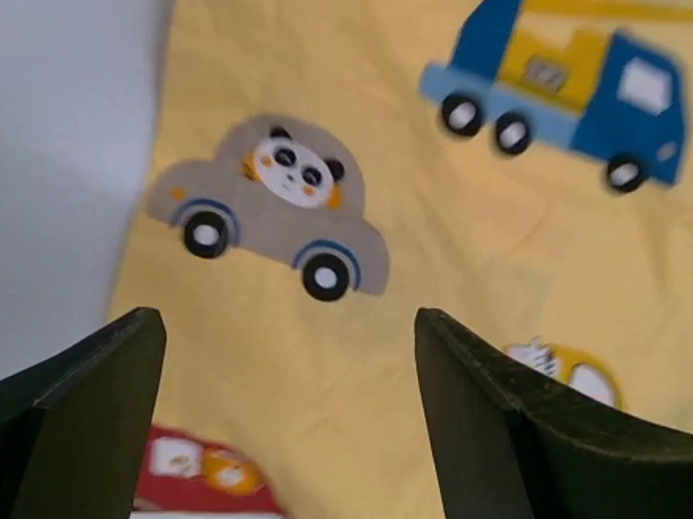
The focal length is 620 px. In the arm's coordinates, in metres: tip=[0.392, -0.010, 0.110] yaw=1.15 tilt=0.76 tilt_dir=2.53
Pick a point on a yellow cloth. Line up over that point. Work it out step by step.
Yellow cloth: pixel (313, 16)
Spot straight below the gripper: (255, 263)
Error right in the picture ≈ 0.022 m
Error up in the picture ≈ 0.088 m
Picture right, in the arm's axes = (cos(yaw), sin(yaw)) = (cos(1.15), sin(1.15)) = (0.408, 0.913)
Picture up, in the arm's axes = (-sin(yaw), cos(yaw)) = (-0.913, 0.408)
Move = error right × picture right + error up × picture up = 0.022 × (0.408, 0.913) + 0.088 × (-0.913, 0.408) = (-0.071, 0.056) m
Goal = tip + move = (0.392, -0.010) + (-0.071, 0.056) = (0.321, 0.046) m
Length of the move = √((-0.071)² + 0.056²) = 0.090 m
Lined up to begin with (within 0.02 m)? 0.090 ≥ 0.02, so no
